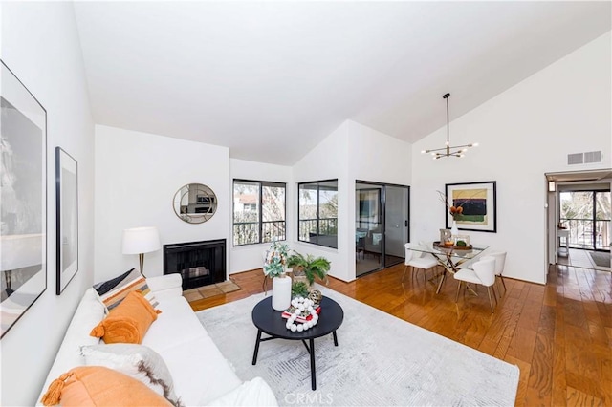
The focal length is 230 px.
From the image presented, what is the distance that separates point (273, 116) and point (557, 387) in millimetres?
4234

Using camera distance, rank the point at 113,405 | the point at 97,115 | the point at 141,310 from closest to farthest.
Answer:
the point at 113,405
the point at 141,310
the point at 97,115

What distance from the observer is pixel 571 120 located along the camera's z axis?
13.0 feet

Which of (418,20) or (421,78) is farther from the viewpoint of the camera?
(421,78)

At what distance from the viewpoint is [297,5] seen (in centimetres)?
218

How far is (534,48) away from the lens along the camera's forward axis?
3.50m

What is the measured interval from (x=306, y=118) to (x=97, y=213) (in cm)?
335

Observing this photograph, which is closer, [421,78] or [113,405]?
[113,405]

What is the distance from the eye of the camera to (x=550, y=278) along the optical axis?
4.48 meters

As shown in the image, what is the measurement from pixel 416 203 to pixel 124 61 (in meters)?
5.99

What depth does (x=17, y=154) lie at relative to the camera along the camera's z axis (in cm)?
92

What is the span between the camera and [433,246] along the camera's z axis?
4098 mm

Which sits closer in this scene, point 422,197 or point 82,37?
point 82,37

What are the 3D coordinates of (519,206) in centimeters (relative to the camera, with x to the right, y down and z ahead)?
(408, 6, 447)

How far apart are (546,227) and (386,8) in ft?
15.8

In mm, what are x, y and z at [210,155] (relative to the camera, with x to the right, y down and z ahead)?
(-1723, -874, 4234)

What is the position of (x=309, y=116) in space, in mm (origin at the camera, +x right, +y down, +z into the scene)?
(55, -1444, 3859)

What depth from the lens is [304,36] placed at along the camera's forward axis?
249 centimetres

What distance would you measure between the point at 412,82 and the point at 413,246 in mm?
2731

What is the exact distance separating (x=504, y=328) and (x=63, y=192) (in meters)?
4.40

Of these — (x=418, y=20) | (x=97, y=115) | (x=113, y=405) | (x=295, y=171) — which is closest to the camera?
(x=113, y=405)

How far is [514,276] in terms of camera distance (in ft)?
14.8

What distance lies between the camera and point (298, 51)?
264 centimetres
